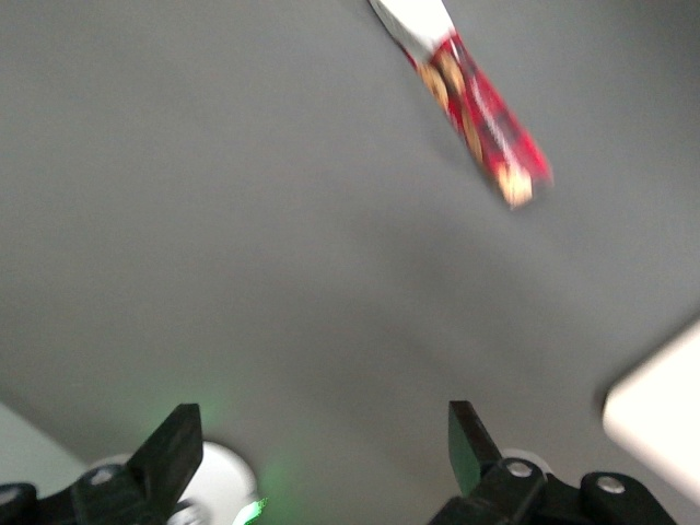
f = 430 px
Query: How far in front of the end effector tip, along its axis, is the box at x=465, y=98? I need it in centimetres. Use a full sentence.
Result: Ignoring sideways offset, the box at x=465, y=98 is ahead of the fingertips along the approach axis by 26.0 centimetres.
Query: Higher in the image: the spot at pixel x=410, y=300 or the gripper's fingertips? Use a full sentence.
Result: In the image, the spot at pixel x=410, y=300 appears higher than the gripper's fingertips.
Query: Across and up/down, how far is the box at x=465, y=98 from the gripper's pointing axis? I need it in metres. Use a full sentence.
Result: Aligning the claw with the box at x=465, y=98 in the gripper's own frame takes 0.118 metres right and 0.169 metres up.
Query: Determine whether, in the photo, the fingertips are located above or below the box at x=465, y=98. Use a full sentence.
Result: In the photo, the fingertips are below the box at x=465, y=98.
